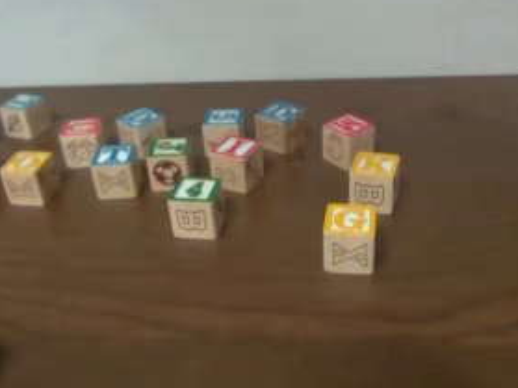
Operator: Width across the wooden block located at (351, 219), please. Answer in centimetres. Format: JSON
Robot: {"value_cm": 2.9}
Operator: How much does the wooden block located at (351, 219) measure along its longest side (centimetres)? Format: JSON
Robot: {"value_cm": 4.1}
